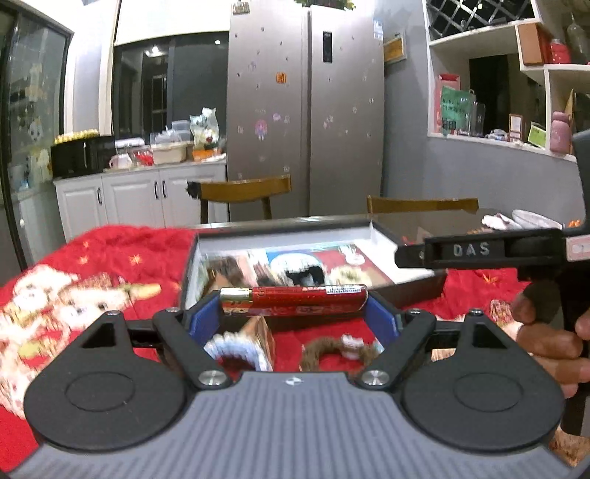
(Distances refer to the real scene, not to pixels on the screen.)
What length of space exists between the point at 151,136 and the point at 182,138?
36.0 cm

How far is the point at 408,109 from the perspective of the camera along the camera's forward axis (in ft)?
4.61

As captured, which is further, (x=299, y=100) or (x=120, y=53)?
(x=120, y=53)

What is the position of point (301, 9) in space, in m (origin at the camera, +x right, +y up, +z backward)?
(0.035, 1.277, -1.199)

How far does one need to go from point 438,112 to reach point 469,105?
18.1cm

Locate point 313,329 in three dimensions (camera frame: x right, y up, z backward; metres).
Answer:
(0.020, -0.107, -0.288)

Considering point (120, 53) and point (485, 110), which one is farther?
point (120, 53)

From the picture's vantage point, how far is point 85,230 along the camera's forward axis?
5.408ft

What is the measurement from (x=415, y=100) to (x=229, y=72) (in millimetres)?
1037

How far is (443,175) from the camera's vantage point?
4.012ft

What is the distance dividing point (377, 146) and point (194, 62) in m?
1.61

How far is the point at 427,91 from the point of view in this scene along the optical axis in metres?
1.23

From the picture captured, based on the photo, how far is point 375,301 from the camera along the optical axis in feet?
0.43

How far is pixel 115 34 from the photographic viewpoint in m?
1.54

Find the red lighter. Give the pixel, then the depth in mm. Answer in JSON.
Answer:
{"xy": [295, 299], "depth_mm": 139}

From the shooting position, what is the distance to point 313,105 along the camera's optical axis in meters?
1.42

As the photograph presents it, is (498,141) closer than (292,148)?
Yes

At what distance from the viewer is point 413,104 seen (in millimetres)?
1353
